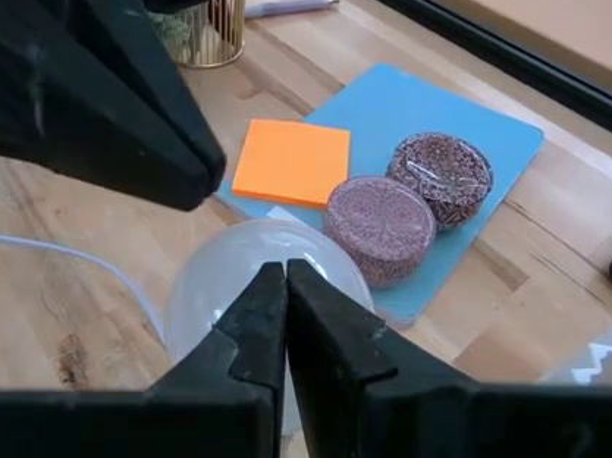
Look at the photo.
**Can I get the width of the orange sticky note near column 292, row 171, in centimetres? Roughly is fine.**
8 centimetres.

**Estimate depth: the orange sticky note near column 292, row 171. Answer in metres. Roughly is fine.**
0.33 metres.

